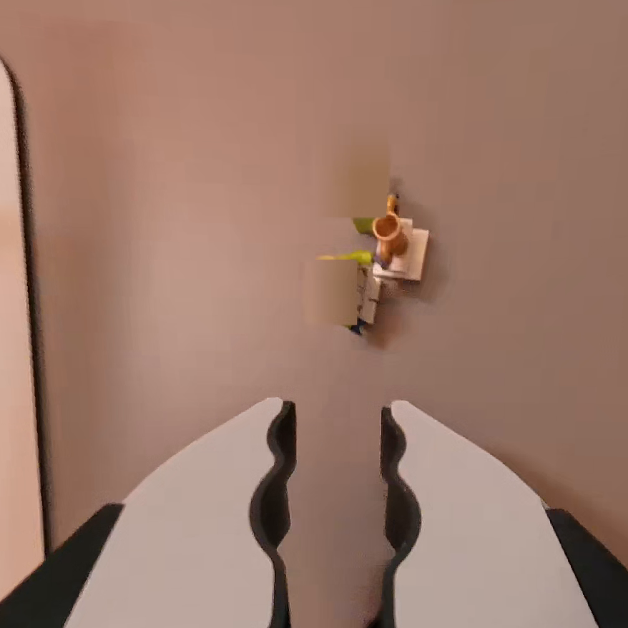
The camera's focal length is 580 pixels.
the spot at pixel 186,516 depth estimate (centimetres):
9
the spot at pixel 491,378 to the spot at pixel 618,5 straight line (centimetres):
13
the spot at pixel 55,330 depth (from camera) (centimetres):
22
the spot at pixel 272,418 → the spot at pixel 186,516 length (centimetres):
3
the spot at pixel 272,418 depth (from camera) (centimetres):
12
